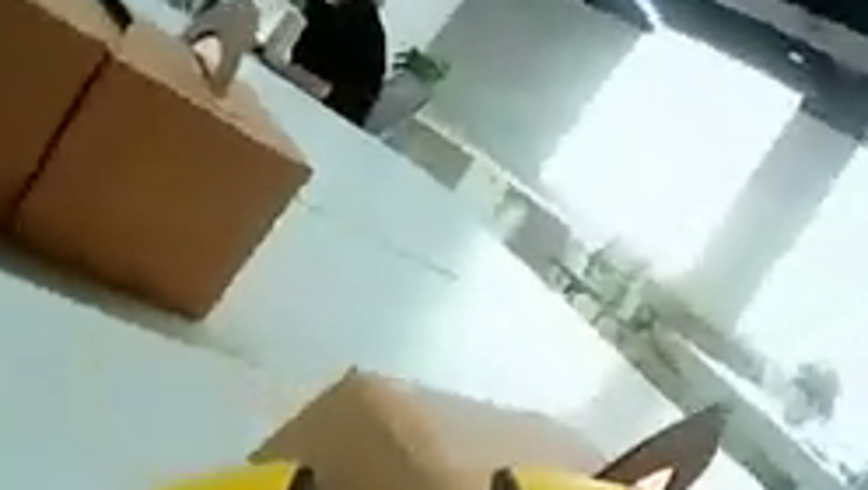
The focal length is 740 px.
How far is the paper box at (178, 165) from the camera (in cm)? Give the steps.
Actual size ≈ 9.5 cm
Endpoints: (109, 282), (233, 74)
Size in pixels = √((233 - 109)² + (282 - 74)²) = 242 px
Distance = focal length · actual size / size in pixels = 740 · 9.5 / 242 = 29.0 cm
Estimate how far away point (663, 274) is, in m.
4.444
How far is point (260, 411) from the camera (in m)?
0.267
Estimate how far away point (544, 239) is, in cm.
478.8
